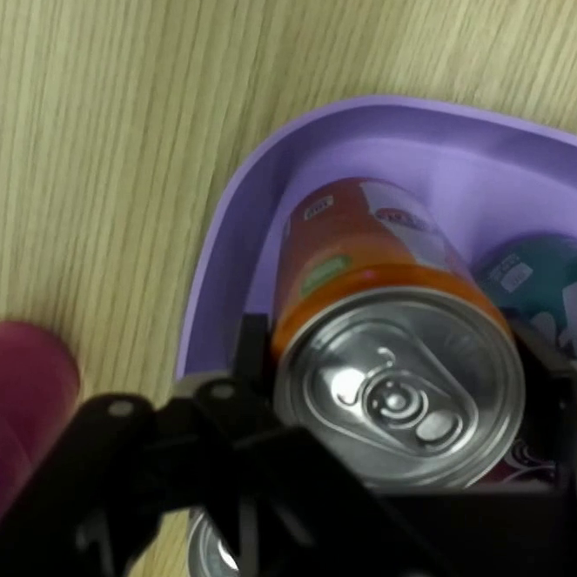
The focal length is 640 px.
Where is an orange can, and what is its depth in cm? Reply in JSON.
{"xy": [392, 346], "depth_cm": 13.8}
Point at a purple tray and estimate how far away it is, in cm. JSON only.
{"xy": [513, 178], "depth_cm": 24.9}
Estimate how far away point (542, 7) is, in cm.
23.3
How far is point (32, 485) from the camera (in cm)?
9.7
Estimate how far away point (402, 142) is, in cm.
24.8
